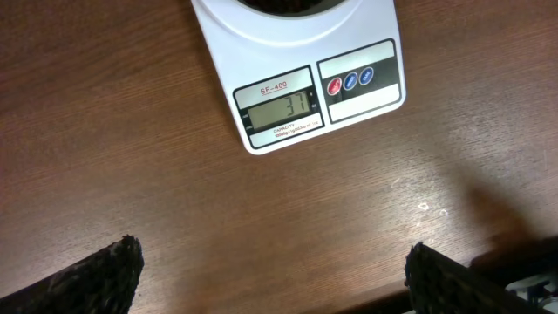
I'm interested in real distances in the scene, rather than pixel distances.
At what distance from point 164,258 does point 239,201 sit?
3.94 inches

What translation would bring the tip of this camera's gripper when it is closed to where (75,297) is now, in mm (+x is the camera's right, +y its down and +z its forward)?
(-47, -1, -30)

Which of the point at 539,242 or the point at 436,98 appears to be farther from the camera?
the point at 539,242

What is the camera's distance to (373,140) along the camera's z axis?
279mm

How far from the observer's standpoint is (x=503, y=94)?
27.9 centimetres

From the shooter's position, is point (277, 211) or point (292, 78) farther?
point (277, 211)

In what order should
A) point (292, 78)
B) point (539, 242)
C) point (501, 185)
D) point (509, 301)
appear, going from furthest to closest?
point (539, 242), point (501, 185), point (292, 78), point (509, 301)

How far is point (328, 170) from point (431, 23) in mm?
164

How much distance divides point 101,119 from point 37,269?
17.0 centimetres

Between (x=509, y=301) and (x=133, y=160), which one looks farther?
(x=133, y=160)

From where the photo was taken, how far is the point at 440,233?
0.31 metres

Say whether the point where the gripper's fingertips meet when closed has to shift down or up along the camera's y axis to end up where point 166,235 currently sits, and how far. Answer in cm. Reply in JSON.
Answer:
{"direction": "down", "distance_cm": 4.5}

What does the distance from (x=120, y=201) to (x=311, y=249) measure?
19.8cm

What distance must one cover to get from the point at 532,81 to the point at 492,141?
0.07 metres

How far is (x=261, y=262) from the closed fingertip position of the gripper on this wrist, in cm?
22.3

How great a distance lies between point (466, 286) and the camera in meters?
0.07

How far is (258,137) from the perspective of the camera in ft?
0.82

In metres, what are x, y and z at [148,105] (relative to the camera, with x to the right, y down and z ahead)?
(-0.116, -0.047, 0.251)

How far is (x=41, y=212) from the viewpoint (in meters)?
0.27

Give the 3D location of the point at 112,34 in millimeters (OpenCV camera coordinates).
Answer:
(-139, -103, 234)

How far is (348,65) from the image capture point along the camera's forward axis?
23.7cm

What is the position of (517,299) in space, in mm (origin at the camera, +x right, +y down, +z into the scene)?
(52, 31, 61)

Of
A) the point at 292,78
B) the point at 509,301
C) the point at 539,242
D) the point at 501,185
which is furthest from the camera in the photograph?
the point at 539,242

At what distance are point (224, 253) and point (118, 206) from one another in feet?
0.38

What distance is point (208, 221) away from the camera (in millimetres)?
285

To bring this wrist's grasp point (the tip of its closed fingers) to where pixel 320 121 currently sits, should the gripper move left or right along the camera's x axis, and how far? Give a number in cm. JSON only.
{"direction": "right", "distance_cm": 3.8}

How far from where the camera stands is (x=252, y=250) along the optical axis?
0.978ft
